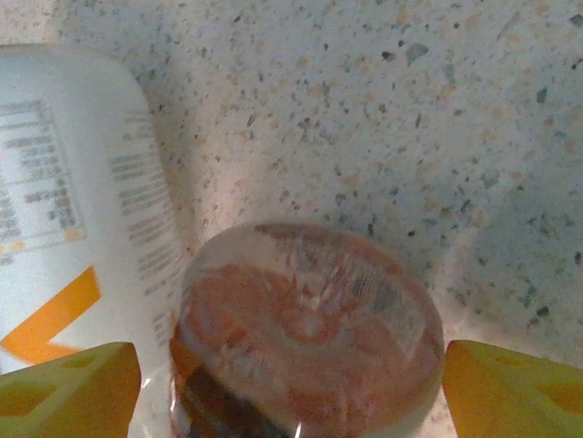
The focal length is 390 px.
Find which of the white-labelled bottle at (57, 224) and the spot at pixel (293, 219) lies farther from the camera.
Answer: The spot at pixel (293, 219).
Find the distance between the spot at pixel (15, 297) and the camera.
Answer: 0.106 m.
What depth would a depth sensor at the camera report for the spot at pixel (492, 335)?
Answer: 0.100 m.
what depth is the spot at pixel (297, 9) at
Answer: 0.111 m.
